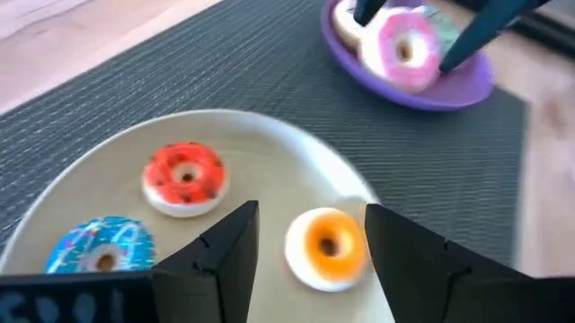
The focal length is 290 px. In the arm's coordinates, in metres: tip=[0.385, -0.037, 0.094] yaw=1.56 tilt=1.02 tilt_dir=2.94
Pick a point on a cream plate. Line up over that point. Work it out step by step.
Cream plate: pixel (269, 143)
Where the gripper would land: (263, 280)
Gap right in the image ≈ -0.005 m, after correcting for the viewing angle (in raw pixels, the point is right of the landing spot)
Gap up in the image ≈ 0.094 m
Image right, in the arm's axes = (cos(yaw), sin(yaw)) = (cos(1.56), sin(1.56)) = (0.011, 1.000)
Image up, in the arm's axes = (-sin(yaw), cos(yaw)) = (-1.000, 0.011)
Move = gap right × image right + gap up × image up = -0.005 × (0.011, 1.000) + 0.094 × (-1.000, 0.011) = (-0.094, -0.004) m
Goal = tip + move = (0.385, -0.037) + (-0.094, -0.004) = (0.291, -0.041) m
Length of the move = √((-0.094)² + (-0.004)²) = 0.094 m
Lined up to begin with (within 0.02 m)? 0.094 ≥ 0.02, so no
